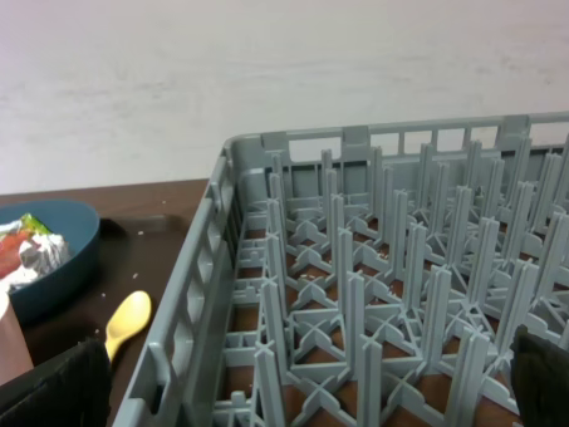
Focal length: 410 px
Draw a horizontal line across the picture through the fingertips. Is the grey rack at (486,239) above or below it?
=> above
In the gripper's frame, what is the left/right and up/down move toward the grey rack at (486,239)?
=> right 5.2 inches; down 2.5 inches
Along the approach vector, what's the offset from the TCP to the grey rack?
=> around 7.7 inches
